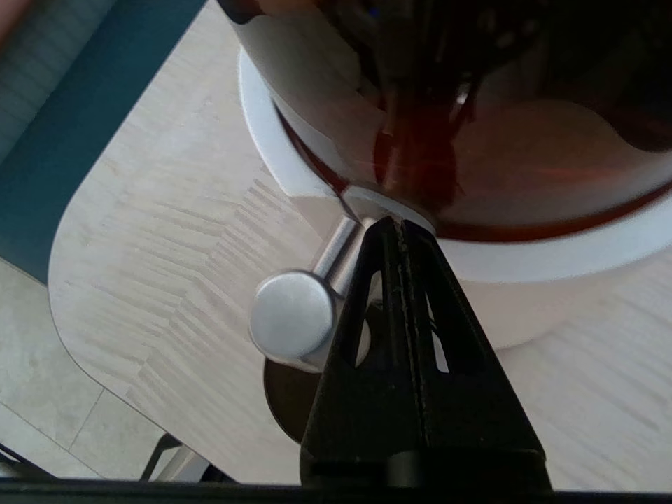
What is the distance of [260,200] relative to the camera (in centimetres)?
44.7

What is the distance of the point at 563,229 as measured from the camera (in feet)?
0.457

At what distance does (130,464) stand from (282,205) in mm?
1077

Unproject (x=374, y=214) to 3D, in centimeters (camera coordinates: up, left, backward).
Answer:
(1.2, -1.2, -14.4)

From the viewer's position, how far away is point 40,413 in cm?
130.8

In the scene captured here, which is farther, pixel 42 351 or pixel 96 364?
pixel 42 351

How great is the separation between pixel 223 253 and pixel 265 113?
0.277 m

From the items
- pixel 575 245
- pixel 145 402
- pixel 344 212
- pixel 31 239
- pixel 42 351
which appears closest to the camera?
pixel 575 245

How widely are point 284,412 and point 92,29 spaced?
1188 millimetres

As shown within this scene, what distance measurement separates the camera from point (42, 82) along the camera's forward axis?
1.040 meters

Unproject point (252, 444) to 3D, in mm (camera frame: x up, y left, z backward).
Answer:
(-160, 70, -375)

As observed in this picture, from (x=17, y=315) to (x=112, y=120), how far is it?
2.728 feet

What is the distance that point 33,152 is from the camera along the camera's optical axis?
1.011m

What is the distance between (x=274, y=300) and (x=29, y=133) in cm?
116.7

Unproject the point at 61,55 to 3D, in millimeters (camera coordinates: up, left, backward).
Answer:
(451, 631, -1052)

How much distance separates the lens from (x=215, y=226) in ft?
1.476

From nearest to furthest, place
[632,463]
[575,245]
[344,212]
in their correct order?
[575,245] < [344,212] < [632,463]

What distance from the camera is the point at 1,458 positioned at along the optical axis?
50.7 centimetres

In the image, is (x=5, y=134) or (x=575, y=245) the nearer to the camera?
(x=575, y=245)

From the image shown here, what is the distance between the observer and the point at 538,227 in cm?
14.1

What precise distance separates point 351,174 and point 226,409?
312 millimetres

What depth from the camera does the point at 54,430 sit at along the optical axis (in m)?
1.280

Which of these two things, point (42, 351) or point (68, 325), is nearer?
point (68, 325)
